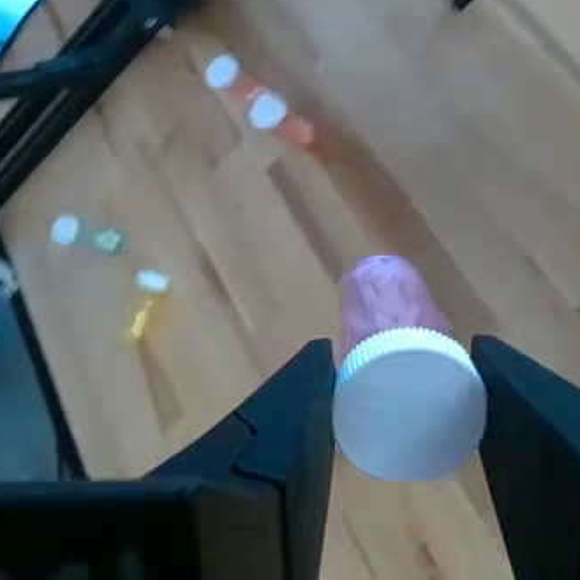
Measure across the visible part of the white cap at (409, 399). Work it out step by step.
Real size ≈ 2.5 cm
Edges: (409, 328), (409, 480)
Size in pixels = 480 − 328 = 152 px
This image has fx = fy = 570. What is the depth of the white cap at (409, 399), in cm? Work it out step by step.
Distance = focal length × real size ÷ size in pixels = 570 × 2.5 ÷ 152 = 9.4 cm
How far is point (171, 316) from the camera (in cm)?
51.8
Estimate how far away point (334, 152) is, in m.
0.468
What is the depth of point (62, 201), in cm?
60.8
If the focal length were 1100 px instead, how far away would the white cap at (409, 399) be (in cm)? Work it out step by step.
Distance = focal length × real size ÷ size in pixels = 1100 × 2.5 ÷ 152 = 18.1 cm
